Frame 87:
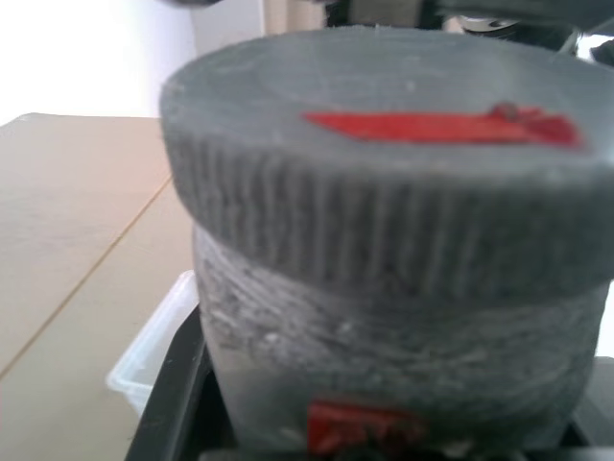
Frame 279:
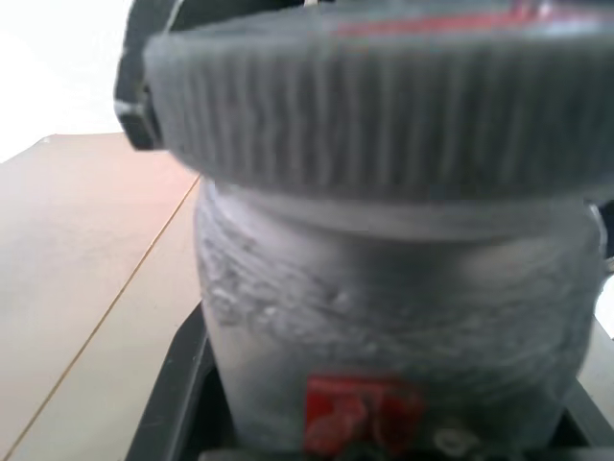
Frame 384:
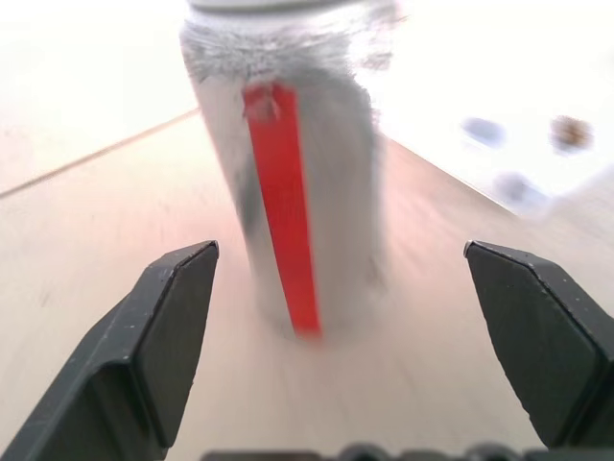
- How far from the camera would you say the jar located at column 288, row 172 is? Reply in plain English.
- Its depth is about 7.3cm.
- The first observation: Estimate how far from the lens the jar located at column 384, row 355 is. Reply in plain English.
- It's about 5.6cm away.
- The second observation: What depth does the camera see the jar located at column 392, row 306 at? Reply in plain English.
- Close to 5.5cm.
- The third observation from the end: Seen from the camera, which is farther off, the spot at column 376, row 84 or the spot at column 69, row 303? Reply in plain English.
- The spot at column 69, row 303 is further.
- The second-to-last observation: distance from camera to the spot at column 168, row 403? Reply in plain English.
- The spot at column 168, row 403 sits about 6.3cm away.
